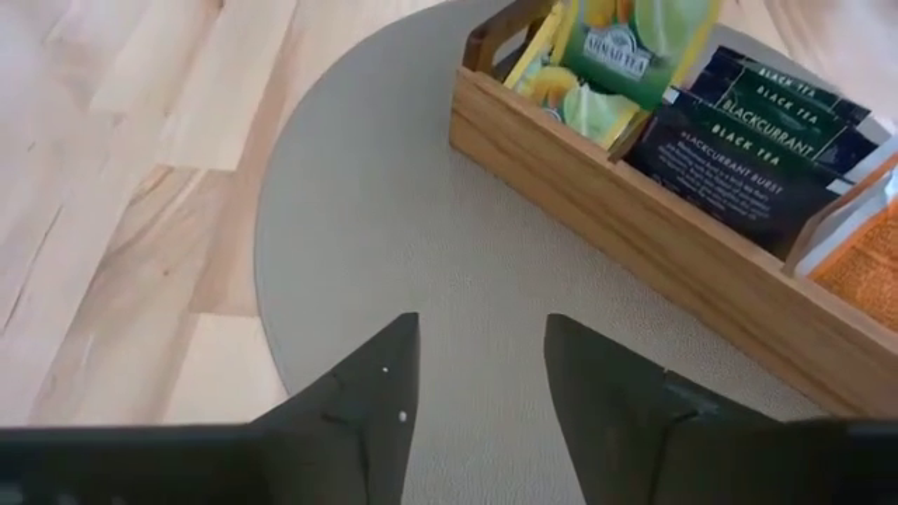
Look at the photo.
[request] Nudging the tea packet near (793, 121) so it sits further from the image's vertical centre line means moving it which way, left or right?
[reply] Right
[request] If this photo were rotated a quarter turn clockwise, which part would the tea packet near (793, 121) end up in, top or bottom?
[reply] Bottom
